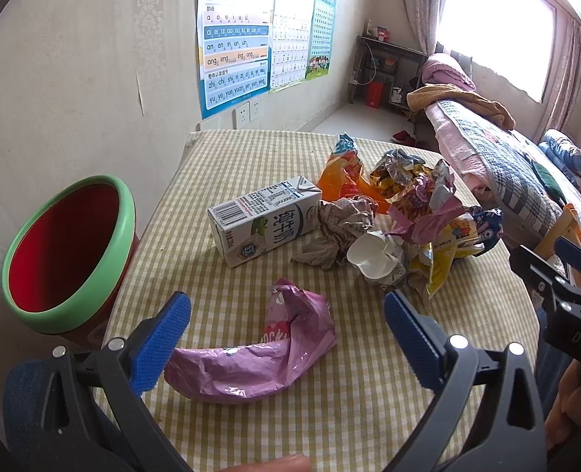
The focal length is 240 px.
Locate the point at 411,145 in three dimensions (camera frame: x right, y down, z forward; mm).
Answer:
(855, -622, 1434)

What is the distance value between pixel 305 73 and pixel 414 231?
1.24m

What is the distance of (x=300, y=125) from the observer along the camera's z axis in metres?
1.30

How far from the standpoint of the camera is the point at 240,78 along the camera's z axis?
2.201ft

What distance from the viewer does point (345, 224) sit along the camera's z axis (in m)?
0.21

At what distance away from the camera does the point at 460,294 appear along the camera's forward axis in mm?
224

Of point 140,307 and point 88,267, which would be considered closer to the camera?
point 140,307

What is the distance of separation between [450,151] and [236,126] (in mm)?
736

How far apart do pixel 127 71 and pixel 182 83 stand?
17.5 cm

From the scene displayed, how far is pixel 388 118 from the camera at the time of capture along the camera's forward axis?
191.5cm

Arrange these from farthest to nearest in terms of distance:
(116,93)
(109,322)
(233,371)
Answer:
(116,93), (109,322), (233,371)

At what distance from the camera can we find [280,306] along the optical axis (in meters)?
0.18

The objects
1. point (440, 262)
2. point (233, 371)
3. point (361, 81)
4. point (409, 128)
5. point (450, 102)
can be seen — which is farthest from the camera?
point (361, 81)

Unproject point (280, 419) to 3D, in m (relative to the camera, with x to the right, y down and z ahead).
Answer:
(-0.008, 0.141, 0.143)

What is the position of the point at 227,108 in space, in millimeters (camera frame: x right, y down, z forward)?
(-209, -419, 689)

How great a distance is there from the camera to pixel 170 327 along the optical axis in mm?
86

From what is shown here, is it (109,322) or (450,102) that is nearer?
(109,322)

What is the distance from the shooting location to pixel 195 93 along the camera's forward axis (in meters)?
0.54

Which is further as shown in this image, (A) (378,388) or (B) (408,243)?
(B) (408,243)

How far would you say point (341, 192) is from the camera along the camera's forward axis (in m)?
0.28

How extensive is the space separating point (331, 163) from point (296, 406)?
26.3 cm

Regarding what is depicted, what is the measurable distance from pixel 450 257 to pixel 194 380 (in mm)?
262

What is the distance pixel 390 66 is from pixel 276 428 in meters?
2.74
